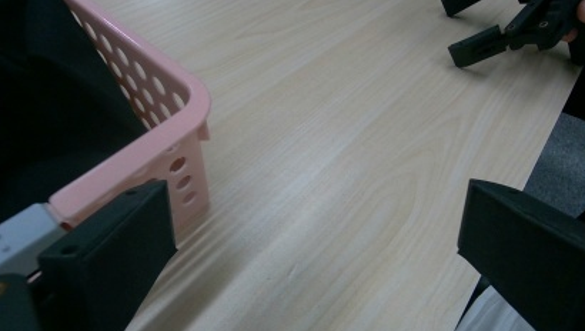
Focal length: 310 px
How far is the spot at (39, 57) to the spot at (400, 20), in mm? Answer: The distance is about 321 mm.
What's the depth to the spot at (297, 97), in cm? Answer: The depth is 24.6 cm.
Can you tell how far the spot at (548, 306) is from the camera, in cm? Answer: It's about 6.4 cm away.
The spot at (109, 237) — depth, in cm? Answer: The depth is 6.2 cm.
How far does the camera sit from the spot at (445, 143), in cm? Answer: That's 22.9 cm.
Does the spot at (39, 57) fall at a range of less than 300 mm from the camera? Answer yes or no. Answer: Yes
